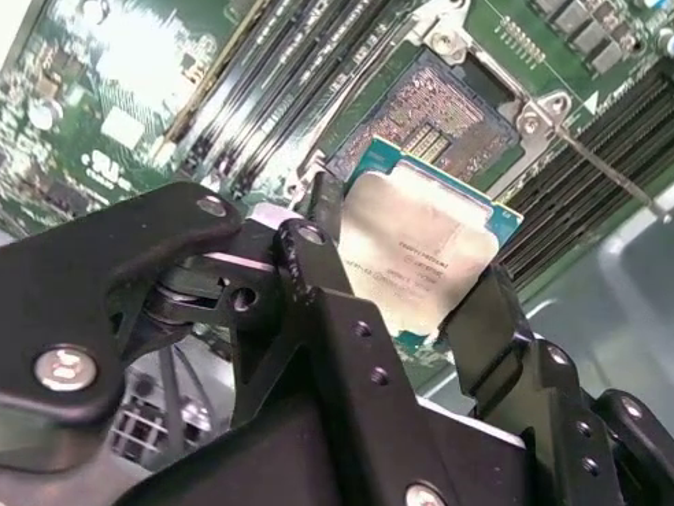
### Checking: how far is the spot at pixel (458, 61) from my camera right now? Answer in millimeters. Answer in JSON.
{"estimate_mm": 198}

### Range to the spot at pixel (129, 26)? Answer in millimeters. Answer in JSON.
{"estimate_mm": 199}

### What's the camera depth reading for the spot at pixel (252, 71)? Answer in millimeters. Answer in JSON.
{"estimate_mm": 203}

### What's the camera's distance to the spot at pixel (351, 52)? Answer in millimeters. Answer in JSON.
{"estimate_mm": 200}

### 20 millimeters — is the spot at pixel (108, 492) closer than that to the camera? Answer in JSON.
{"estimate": false}

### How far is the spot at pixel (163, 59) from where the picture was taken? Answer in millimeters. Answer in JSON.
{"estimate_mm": 205}

